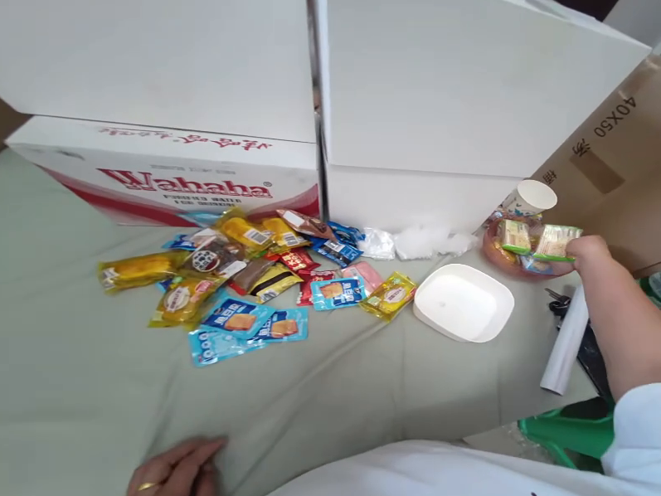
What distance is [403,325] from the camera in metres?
0.430

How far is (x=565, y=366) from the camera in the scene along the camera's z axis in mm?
334

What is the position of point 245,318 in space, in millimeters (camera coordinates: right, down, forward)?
(-124, 145, 459)

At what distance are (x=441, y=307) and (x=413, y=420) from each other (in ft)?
0.773

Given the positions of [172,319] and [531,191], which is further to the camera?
[531,191]

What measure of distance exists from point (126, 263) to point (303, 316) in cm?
27.3

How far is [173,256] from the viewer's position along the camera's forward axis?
0.524 m

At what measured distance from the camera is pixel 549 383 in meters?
0.329

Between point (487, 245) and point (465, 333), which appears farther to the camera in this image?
point (487, 245)

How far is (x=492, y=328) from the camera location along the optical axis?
0.384 m

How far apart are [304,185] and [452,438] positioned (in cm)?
55.8

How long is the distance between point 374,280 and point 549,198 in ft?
1.653

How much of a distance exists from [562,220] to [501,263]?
0.261m

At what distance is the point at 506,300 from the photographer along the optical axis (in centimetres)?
41.0

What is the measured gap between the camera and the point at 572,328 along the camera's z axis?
0.369 meters

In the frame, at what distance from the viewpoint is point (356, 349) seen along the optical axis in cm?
41.0

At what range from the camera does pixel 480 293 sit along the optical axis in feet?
1.427

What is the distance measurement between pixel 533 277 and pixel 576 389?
296 mm

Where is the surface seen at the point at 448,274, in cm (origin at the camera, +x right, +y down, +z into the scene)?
(22.8, 6.8, 47.9)

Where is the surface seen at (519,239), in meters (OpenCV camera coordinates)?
(0.403, -0.030, 0.483)
